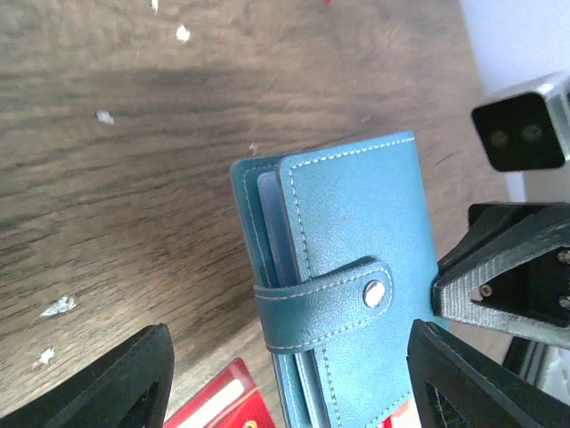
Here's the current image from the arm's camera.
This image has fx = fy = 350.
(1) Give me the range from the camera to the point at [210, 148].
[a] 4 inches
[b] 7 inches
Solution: b
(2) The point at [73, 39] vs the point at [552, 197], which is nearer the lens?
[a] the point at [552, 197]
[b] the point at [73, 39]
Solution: b
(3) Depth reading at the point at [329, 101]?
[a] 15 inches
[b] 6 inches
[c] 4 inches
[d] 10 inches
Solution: d
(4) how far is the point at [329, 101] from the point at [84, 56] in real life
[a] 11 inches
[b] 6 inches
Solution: b
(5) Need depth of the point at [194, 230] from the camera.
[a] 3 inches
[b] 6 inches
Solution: b
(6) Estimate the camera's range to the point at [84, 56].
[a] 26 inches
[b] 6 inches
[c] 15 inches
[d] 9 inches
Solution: b
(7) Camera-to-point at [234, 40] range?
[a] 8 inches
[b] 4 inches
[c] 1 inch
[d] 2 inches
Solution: a
